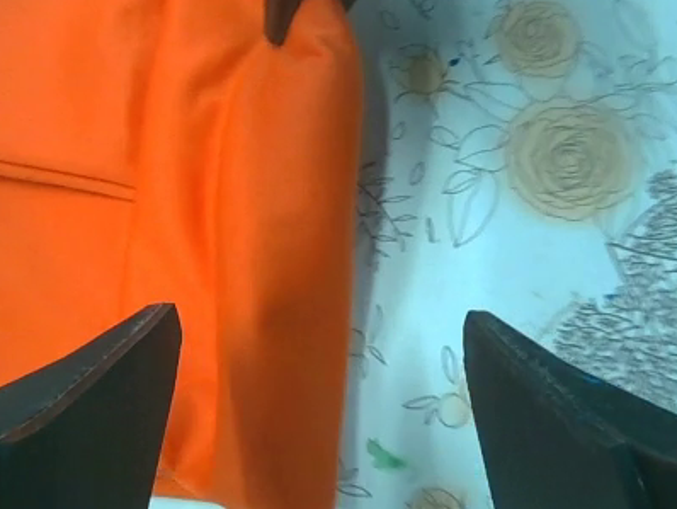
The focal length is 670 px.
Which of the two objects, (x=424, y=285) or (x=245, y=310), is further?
(x=424, y=285)

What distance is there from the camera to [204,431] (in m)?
0.178

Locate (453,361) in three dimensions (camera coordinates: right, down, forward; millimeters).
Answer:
(35, 32, 203)

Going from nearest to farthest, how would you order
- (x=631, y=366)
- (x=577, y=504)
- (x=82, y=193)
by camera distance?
1. (x=577, y=504)
2. (x=631, y=366)
3. (x=82, y=193)

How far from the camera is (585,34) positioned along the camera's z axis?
21.4cm

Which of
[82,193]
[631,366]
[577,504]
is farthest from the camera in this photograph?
[82,193]

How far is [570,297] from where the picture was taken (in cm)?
20.1

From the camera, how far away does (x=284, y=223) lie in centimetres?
17.5

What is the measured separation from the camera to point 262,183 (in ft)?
0.580

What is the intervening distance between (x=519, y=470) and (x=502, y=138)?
12.7 cm

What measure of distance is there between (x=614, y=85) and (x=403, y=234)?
81 mm

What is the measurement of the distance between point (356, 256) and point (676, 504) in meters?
0.154

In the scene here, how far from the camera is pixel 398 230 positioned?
21.2 centimetres

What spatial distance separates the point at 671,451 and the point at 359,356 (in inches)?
5.42

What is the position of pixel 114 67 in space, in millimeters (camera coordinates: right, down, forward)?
(-75, -63, 221)

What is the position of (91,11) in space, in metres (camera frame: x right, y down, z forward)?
(-0.086, -0.084, 0.227)

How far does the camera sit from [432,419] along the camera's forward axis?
201 mm

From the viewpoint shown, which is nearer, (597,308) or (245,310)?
(245,310)

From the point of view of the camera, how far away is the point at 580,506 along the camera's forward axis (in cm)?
8.5

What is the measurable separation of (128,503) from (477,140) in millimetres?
150

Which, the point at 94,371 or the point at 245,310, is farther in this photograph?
the point at 245,310

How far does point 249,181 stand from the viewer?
0.584ft

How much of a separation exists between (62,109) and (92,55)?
0.84 inches
